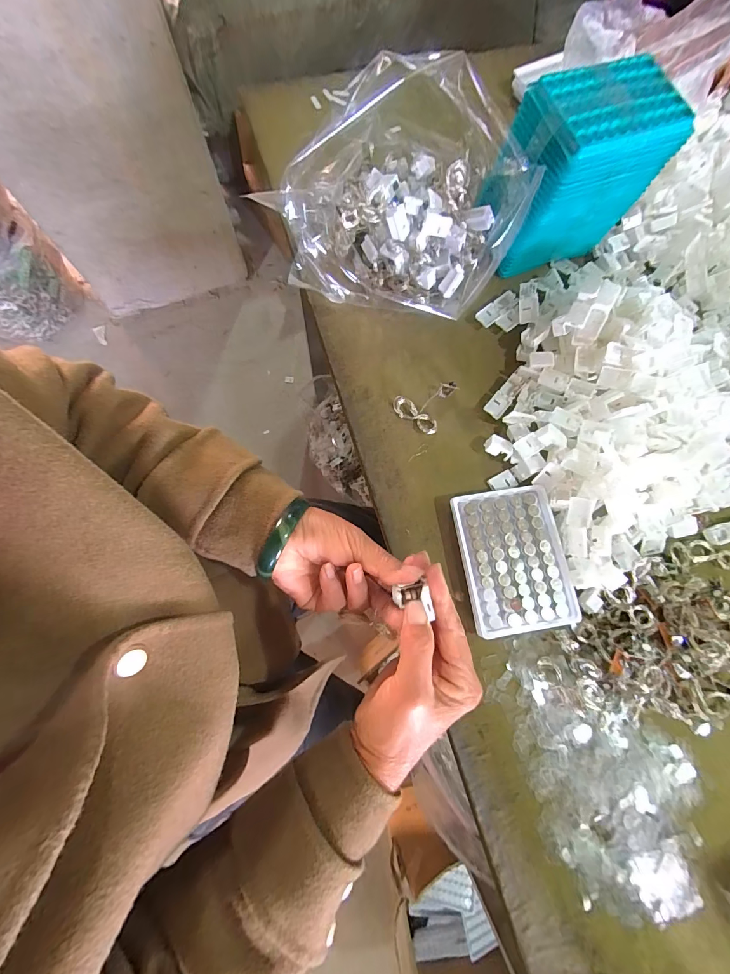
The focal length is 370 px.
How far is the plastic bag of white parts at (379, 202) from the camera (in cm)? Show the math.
Edge pixels: (462, 51), (299, 287)
Real size ≈ 28.8 cm
Apparent size = √((462 - 299)² + (287 - 51)²) = 287 px
Distance = focal length × real size / apparent size = 370 × 28.8 / 287 = 37.1 cm
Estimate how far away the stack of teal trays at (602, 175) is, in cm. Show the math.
Edge pixels: (666, 75), (498, 271)
Real size ≈ 26.5 cm
Apparent size = √((666 - 498)² + (271 - 75)²) = 258 px
Distance = focal length × real size / apparent size = 370 × 26.5 / 258 = 38.0 cm
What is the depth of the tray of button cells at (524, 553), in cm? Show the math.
Edge pixels: (501, 490), (531, 632)
Real size ≈ 13.6 cm
Apparent size = √((531 - 501)² + (632 - 490)²) = 145 px
Distance = focal length × real size / apparent size = 370 × 13.6 / 145 = 34.7 cm
